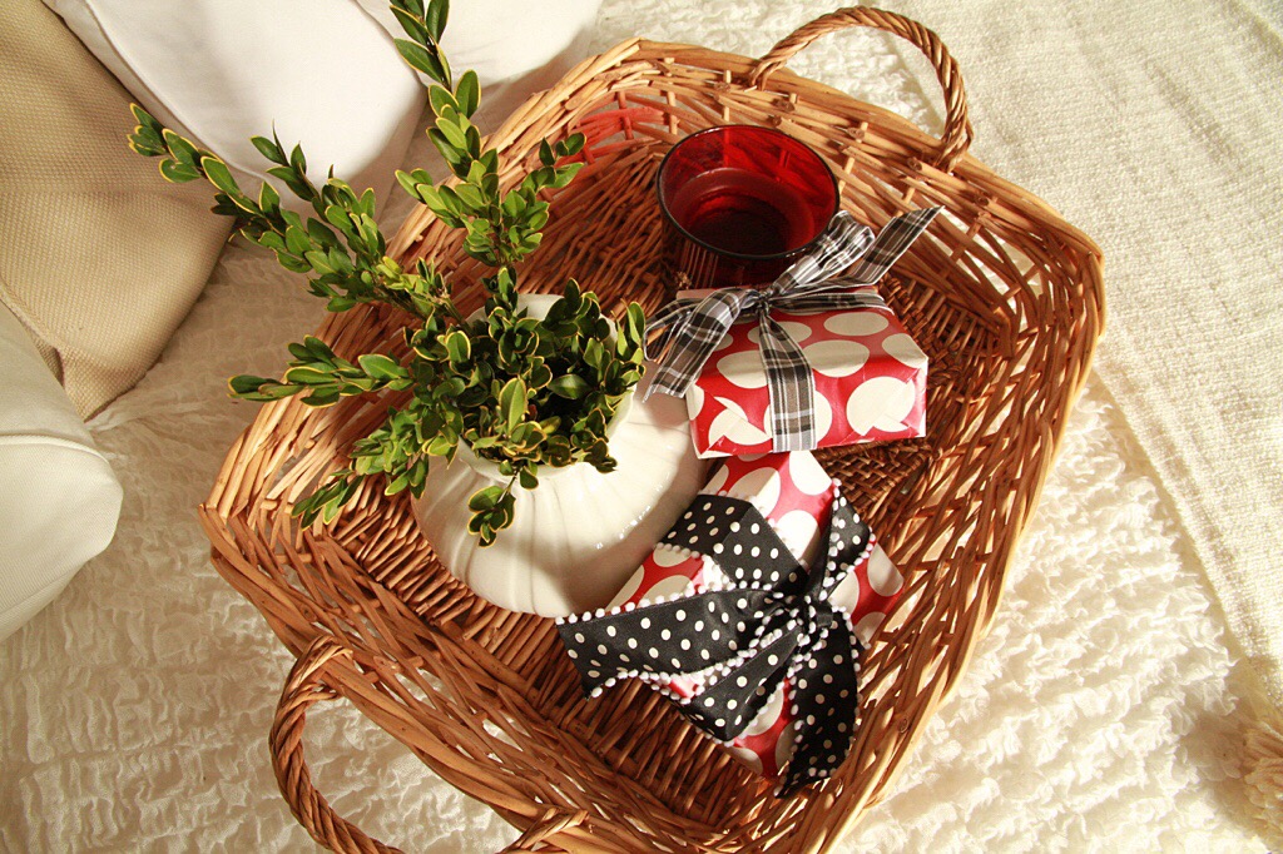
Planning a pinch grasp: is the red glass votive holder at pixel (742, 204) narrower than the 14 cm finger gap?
Yes
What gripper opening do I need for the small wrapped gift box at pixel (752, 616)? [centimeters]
9.1 cm
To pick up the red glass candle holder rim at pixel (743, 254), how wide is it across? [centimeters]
7.9 cm
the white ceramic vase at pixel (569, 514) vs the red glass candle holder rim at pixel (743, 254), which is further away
The red glass candle holder rim
